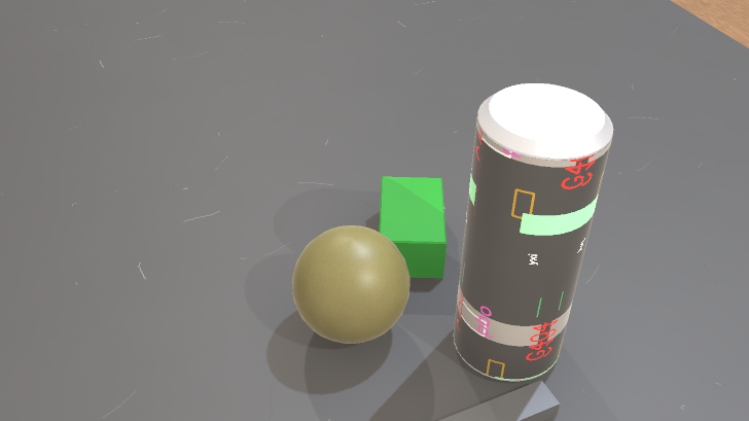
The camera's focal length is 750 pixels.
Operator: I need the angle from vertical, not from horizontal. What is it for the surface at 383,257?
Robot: 54 degrees.
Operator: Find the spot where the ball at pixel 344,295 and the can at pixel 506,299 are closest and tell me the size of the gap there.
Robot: 23 millimeters.
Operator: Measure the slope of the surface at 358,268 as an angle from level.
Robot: 34 degrees.
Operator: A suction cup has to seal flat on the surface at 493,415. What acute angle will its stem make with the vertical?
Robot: 0 degrees.
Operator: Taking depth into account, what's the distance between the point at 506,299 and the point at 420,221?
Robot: 99 millimeters.
